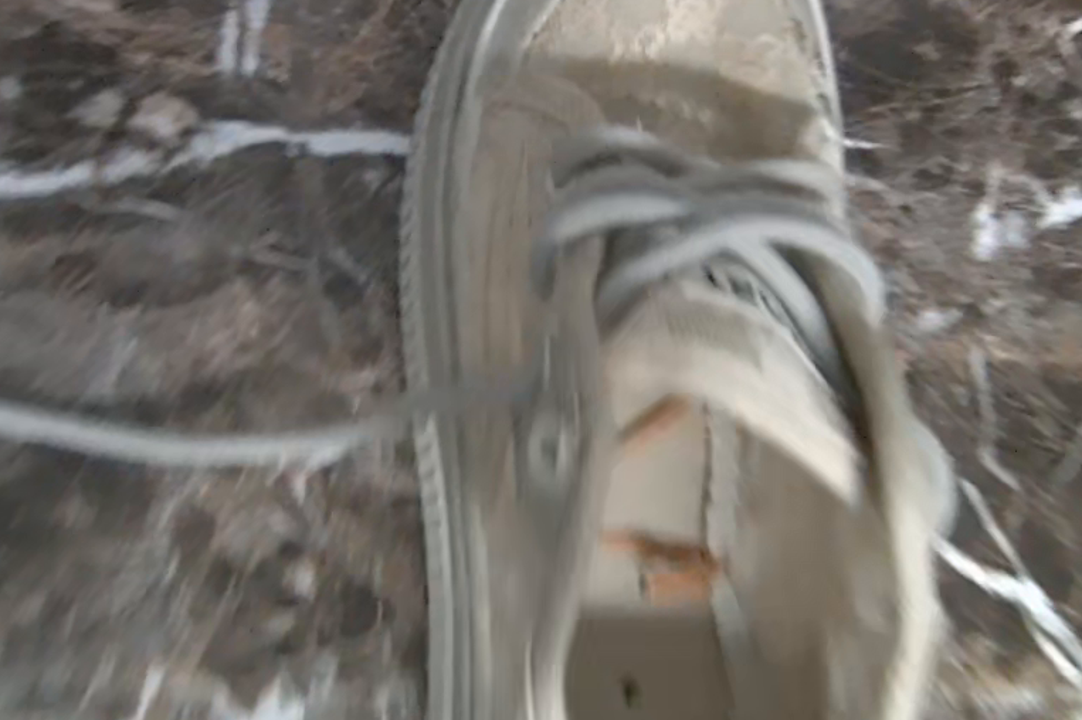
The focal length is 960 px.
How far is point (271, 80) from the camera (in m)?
0.234
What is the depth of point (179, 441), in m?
0.216
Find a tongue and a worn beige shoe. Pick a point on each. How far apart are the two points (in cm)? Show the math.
Tongue: at (699, 340), depth ~ 14.3 cm
Worn beige shoe: at (689, 518), depth ~ 21.5 cm
Gap in the image plane ~ 3.4 cm
Depth gap = 21.5 - 14.3 = 7.2 cm
Straight-line distance = sqrt(gap in the image plane**2 + depth gap**2) = sqrt(3.4**2 + 7.2**2) = 8.0 cm
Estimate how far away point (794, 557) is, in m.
0.197
